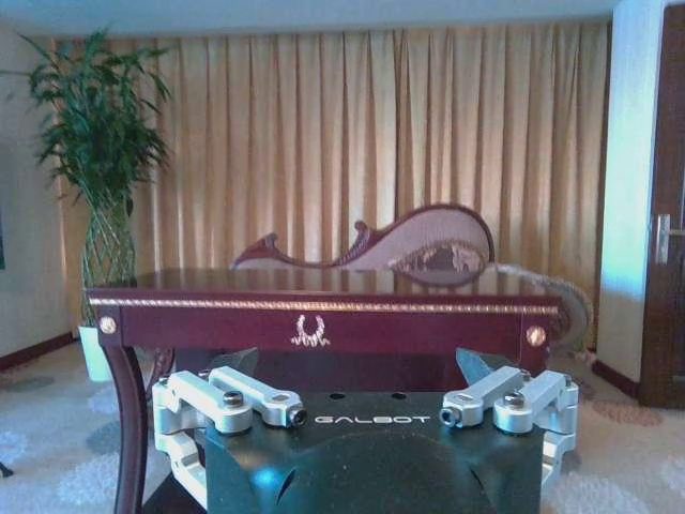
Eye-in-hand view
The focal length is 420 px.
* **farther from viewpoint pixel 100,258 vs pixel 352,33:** Pixel 352,33.
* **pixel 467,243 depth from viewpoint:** 2.4 m.
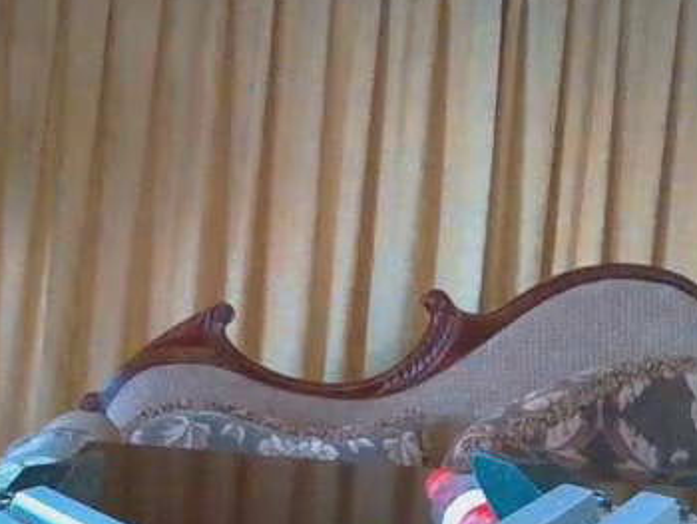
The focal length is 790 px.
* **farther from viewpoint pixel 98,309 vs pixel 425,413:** Pixel 98,309.
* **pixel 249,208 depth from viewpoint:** 2.5 m.
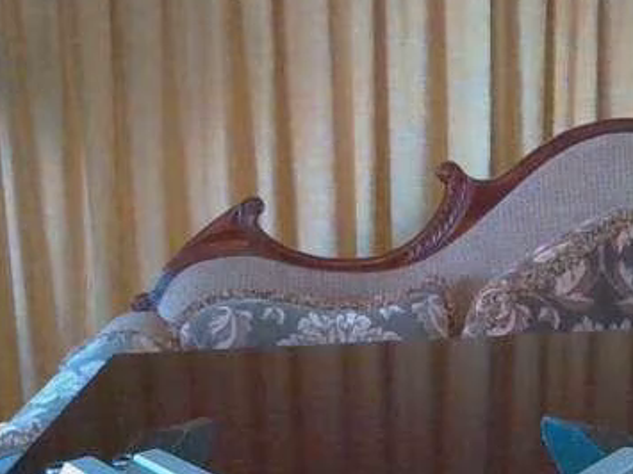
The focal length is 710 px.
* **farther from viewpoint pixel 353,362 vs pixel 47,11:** Pixel 47,11.
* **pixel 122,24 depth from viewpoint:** 2.4 m.
